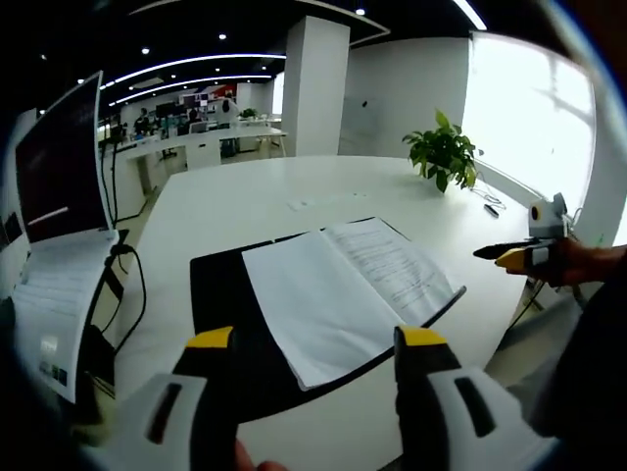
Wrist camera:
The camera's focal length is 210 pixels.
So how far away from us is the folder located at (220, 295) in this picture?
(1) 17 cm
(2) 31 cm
(2)

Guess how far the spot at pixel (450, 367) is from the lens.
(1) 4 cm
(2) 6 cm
(2)

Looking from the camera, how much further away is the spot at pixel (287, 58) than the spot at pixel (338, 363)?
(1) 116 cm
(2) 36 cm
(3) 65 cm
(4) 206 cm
(4)

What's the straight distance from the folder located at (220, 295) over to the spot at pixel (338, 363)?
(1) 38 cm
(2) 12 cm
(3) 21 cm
(3)

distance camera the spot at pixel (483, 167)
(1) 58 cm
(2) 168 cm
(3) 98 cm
(2)

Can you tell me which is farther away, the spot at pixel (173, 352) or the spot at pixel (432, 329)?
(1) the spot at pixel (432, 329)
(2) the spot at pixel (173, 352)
(1)

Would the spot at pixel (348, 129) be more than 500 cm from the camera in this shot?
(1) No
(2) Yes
(1)

